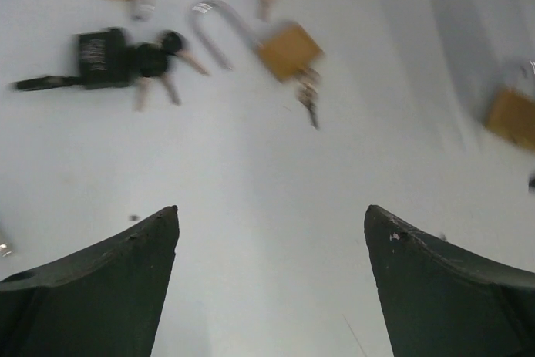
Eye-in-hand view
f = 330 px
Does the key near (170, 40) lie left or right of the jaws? left
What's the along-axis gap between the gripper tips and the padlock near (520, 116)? about 18.7 centimetres
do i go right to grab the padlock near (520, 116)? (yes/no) yes
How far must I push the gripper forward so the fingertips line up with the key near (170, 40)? about 24.2 centimetres
